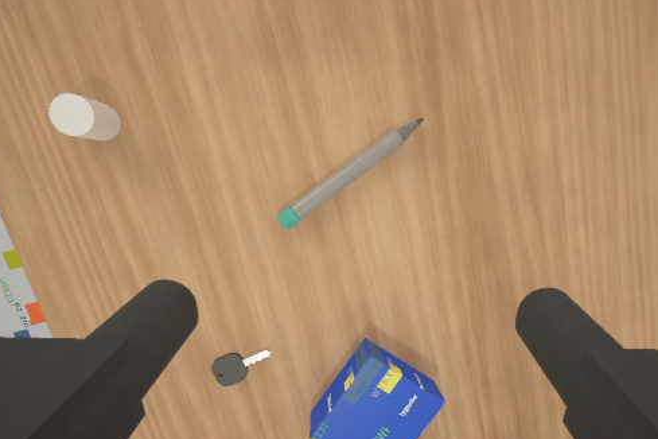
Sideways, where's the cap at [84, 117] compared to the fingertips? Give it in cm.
Left by 18.0 cm.
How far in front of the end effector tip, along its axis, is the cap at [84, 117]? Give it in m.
0.161 m.
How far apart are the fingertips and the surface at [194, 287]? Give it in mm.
238 mm.
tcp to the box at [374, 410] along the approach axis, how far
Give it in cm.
14.1 cm.
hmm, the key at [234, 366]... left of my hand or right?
Left.
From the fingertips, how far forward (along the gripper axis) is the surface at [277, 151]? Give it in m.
0.203 m.
